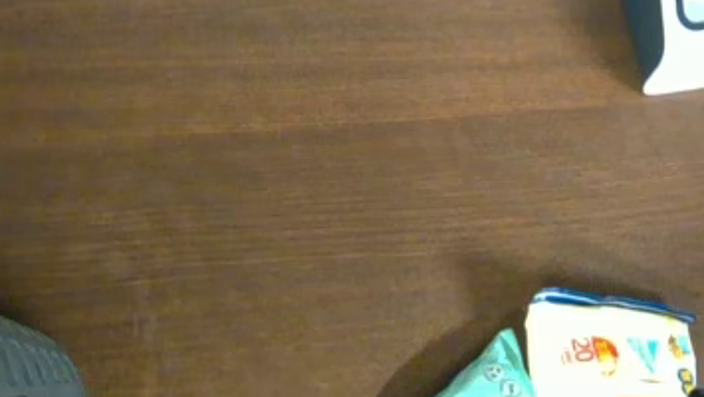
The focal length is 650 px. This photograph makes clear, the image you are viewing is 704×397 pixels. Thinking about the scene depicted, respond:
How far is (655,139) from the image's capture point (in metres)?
0.503

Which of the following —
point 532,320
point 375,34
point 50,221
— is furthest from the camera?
point 375,34

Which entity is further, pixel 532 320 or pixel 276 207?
pixel 276 207

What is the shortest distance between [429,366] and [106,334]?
22.5cm

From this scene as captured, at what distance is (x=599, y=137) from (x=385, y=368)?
0.798 ft

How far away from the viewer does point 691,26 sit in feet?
1.486

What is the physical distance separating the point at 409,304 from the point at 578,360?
12.0 cm

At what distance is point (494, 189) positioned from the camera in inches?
19.10

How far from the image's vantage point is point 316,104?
0.493 metres

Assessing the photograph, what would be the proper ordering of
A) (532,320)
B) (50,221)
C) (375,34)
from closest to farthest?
(532,320) → (50,221) → (375,34)

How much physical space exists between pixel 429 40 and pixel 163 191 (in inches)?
9.25

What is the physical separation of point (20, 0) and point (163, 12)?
0.109m

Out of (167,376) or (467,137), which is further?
(467,137)

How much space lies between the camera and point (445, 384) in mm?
450

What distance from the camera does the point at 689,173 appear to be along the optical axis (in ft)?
1.634

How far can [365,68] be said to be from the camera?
50.2cm

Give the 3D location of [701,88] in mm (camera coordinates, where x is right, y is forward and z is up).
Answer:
(284, 516, 90)

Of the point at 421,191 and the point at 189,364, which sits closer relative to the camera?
the point at 189,364

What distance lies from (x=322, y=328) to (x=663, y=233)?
269 mm

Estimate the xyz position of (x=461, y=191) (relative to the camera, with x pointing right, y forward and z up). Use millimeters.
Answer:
(82, 483, 5)

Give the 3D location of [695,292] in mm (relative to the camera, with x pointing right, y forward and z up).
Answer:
(258, 476, -71)

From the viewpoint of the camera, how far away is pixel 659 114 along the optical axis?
20.00 inches

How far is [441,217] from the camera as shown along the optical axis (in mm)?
478
